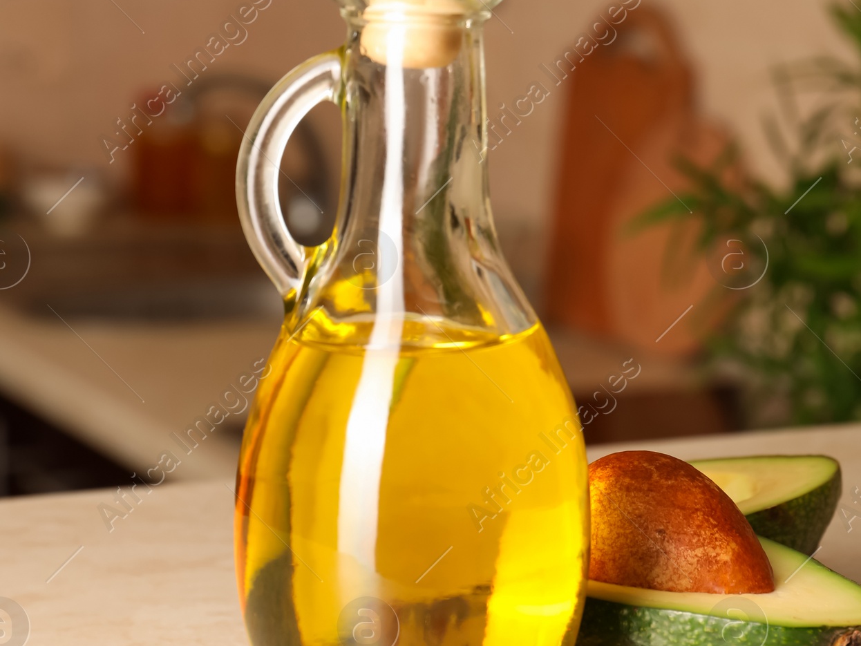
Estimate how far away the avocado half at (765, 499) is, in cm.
93.3
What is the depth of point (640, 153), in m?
2.84
